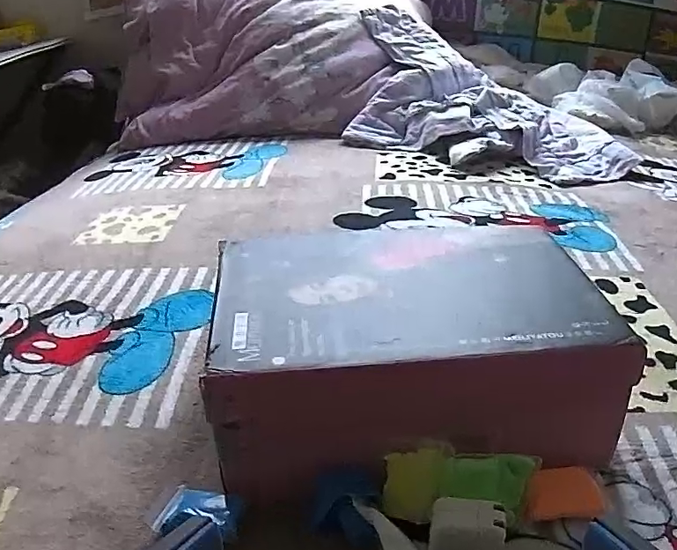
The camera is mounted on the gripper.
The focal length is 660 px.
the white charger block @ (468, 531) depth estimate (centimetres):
34.9
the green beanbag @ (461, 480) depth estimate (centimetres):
37.5
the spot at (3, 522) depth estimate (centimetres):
39.0
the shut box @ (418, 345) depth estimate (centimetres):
39.2
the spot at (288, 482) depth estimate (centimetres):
40.5
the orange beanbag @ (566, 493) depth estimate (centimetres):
39.7
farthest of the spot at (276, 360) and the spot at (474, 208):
spot at (474, 208)
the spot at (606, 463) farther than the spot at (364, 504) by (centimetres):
5.7
